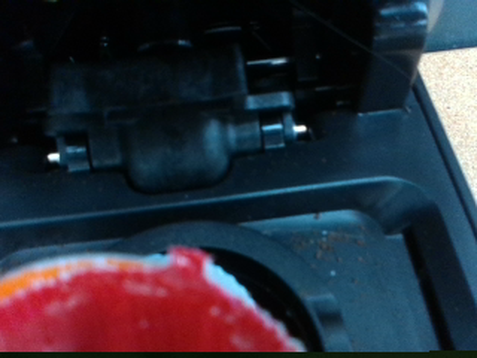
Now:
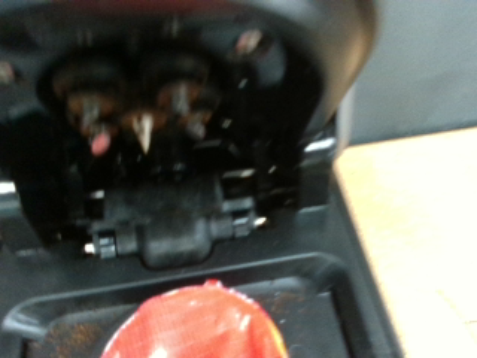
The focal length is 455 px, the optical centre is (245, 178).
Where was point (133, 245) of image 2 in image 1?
[115, 155]
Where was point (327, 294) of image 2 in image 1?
[400, 237]
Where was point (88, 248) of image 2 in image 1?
[52, 157]
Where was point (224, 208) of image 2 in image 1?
[248, 104]
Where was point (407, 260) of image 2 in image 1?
hidden
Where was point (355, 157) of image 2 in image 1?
hidden
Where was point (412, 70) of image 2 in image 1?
out of view
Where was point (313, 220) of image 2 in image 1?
[384, 128]
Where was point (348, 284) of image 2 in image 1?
[436, 224]
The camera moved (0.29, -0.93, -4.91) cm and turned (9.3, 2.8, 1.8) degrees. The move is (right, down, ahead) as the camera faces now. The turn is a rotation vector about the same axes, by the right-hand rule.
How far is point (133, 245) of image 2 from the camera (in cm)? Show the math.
In image 1: (115, 155)
Lens distortion: small
Without the rotation = (115, 155) rotated by (-9.3, -2.8, -1.8) degrees = (90, 234)
Parallax in x = 90 - 133 = -43 px
Pixels from centre = 90 - 245 = -155 px
Depth = (focal length * move right - pixels from centre * move ahead) / parallax = (455 * 0.29 - (-155) * (-4.91)) / (-43) = (131.95 - 761.05) / (-43) = -629.1 / (-43) = 14.6 cm
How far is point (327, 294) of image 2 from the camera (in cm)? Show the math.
In image 1: (400, 237)
Lens distortion: small
Without the rotation = (400, 237) rotated by (-9.3, -2.8, -1.8) degrees = (383, 308)
Parallax in x = 383 - 327 = 56 px
Pixels from centre = 383 - 245 = 138 px
Depth = (focal length * move right - pixels from centre * move ahead) / parallax = (455 * 0.29 - 138 * (-4.91)) / 56 = (131.95 - (-677.58)) / 56 = 809.53 / 56 = 14.5 cm
